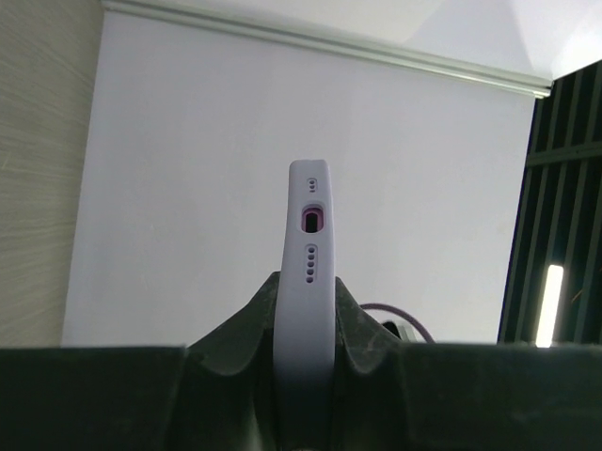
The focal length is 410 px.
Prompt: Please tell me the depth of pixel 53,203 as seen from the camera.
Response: 676 mm

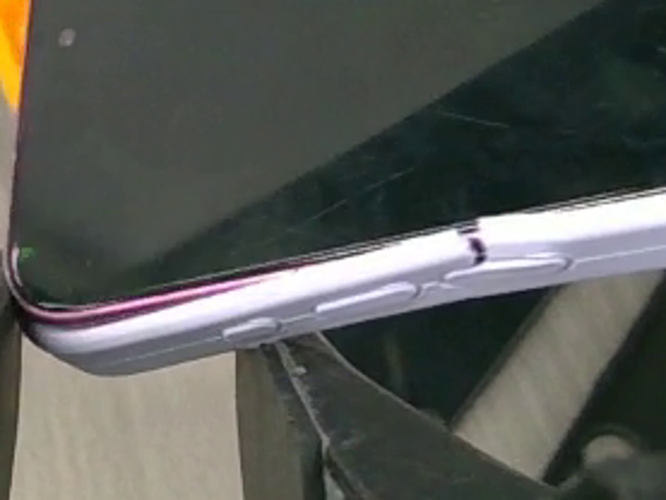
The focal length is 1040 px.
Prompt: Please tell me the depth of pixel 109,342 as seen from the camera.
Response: 114 mm

